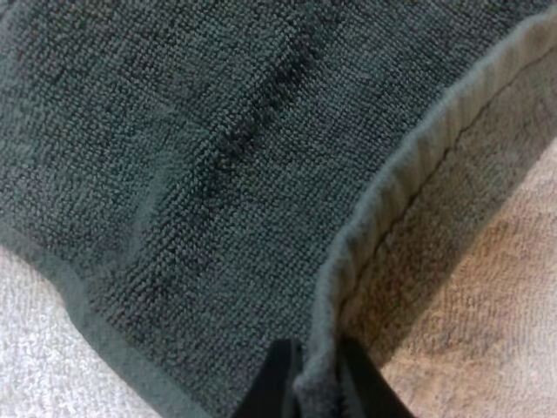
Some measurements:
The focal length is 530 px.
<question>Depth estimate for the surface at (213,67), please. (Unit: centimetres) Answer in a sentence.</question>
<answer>From where the picture was taken, the surface at (213,67) is about 14.8 cm away.</answer>
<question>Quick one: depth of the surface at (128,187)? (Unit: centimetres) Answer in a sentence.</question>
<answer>The depth of the surface at (128,187) is 15.6 cm.</answer>
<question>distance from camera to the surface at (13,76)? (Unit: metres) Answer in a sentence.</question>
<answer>The surface at (13,76) sits 0.150 m from the camera.</answer>
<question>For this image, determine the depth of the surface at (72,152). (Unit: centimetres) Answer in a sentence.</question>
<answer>The surface at (72,152) sits 15.4 cm from the camera.</answer>
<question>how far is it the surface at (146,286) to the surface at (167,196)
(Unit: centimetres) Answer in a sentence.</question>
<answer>The actual distance between the surface at (146,286) and the surface at (167,196) is close to 2.6 cm.</answer>
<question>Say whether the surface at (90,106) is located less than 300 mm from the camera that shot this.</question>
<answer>yes</answer>
